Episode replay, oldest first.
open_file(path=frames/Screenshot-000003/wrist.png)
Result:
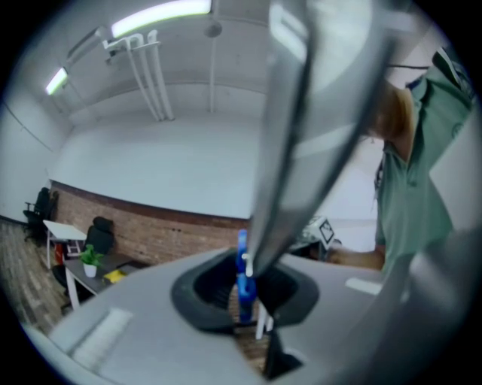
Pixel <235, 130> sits 1.54 metres from the camera.
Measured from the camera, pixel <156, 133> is 1.30 metres away.
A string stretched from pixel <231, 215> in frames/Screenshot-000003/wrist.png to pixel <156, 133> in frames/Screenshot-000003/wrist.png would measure 1.57 metres.
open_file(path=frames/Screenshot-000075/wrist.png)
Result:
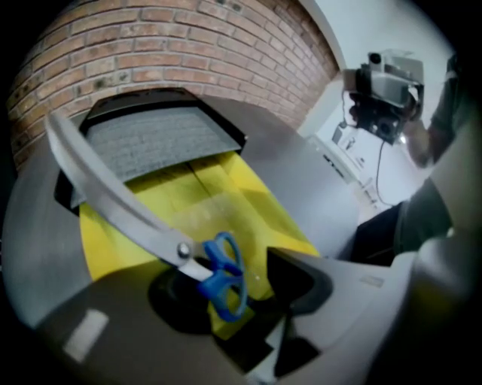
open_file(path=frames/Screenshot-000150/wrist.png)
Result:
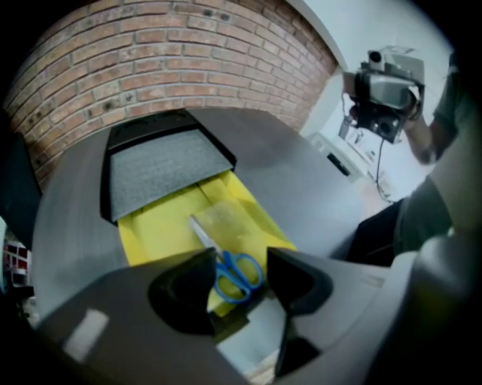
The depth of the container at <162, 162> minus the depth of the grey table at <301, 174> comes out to -0.18 metres.
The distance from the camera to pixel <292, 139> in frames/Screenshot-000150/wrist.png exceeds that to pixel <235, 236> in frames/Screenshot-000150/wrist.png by 0.31 metres.
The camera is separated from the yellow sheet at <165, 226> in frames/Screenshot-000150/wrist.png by 0.15 metres.
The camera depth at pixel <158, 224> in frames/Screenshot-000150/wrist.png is 0.15 metres.
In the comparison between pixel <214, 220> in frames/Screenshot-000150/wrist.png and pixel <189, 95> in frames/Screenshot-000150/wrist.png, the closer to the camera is pixel <214, 220> in frames/Screenshot-000150/wrist.png.
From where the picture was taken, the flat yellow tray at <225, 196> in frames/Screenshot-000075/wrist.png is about 0.15 metres away.
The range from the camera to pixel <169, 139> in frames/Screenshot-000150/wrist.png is 0.19 metres.
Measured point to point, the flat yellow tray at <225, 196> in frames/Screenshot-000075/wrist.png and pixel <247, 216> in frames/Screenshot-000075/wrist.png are 0.04 metres apart.
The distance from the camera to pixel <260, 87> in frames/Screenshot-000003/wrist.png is 1.24 metres.
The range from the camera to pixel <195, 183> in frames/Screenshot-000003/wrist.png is 1.20 metres.
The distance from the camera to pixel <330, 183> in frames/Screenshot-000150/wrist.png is 0.36 metres.
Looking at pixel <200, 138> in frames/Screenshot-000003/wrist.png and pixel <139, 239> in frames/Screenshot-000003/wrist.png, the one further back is pixel <200, 138> in frames/Screenshot-000003/wrist.png.
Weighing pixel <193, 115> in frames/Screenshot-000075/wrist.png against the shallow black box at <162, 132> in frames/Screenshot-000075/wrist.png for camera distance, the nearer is the shallow black box at <162, 132> in frames/Screenshot-000075/wrist.png.
